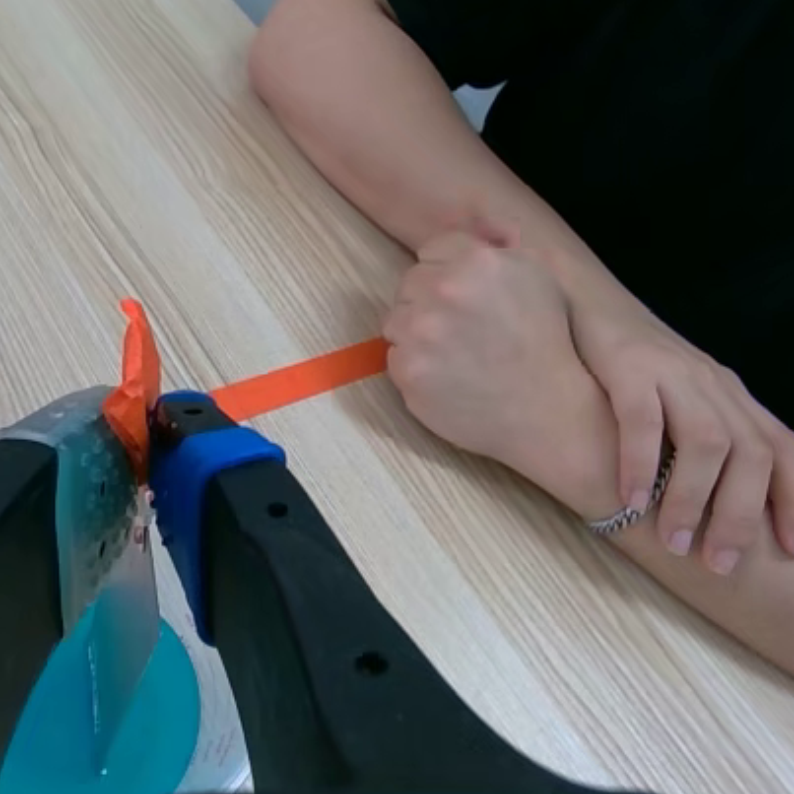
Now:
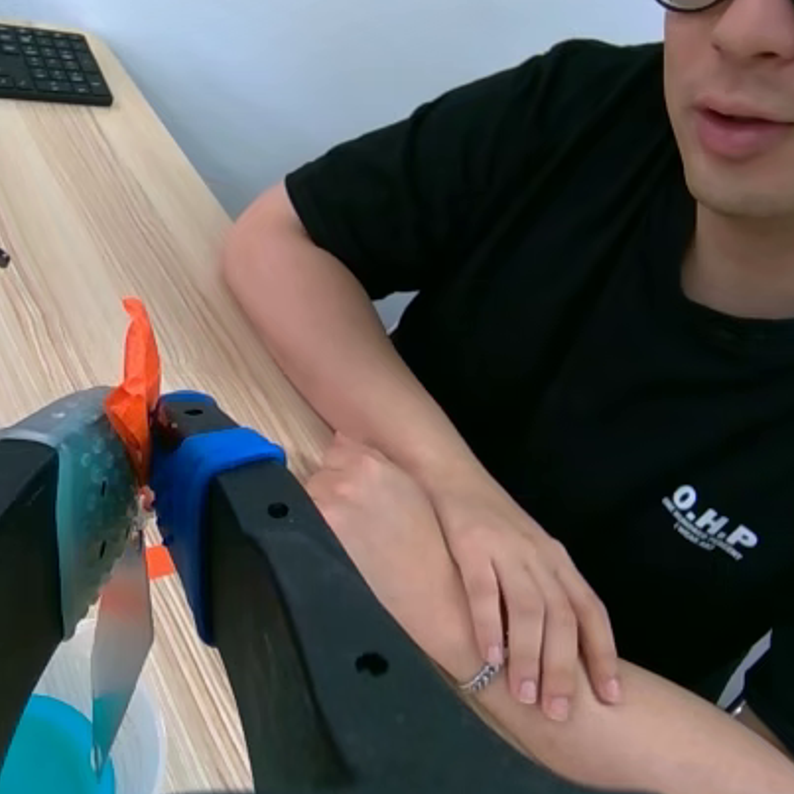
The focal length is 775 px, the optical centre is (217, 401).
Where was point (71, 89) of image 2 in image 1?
out of view
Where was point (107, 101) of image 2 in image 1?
out of view
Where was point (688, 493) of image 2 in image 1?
out of view
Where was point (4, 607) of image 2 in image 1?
on the gripper
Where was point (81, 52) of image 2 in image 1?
out of view
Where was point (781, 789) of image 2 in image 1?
out of view
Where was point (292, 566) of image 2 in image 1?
on the gripper
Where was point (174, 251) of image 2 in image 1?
[184, 51]
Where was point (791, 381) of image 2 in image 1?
out of view
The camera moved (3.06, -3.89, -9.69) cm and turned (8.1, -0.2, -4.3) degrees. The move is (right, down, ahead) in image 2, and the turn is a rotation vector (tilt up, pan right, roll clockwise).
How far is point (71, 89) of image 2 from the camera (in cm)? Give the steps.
Match in image 1: out of view, so can't triangulate
Estimated depth ≈ 75.7 cm
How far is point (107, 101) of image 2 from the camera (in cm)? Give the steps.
Match in image 1: out of view, so can't triangulate
Estimated depth ≈ 77.5 cm
